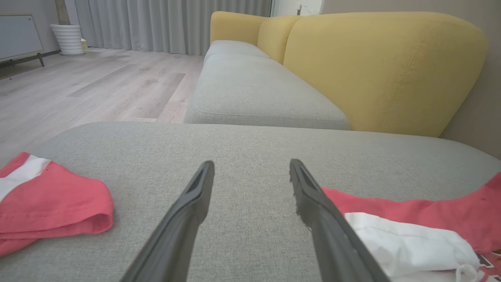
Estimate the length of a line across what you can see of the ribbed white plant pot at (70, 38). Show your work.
Physical span ≈ 28.3 cm
Endpoints: (57, 40), (80, 37)
Span in pixels = √((80 - 57)² + (40 - 37)²) = 23 px
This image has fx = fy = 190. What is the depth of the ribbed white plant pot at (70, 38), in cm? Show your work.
Depth = focal length · physical span / span in pixels = 190 · 28.3 / 23 = 233.8 cm
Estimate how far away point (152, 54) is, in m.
3.008
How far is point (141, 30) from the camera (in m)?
3.079
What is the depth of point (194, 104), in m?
0.610
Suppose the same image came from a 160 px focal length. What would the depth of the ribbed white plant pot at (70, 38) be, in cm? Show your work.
Depth = focal length · physical span / span in pixels = 160 · 28.3 / 23 = 196.9 cm
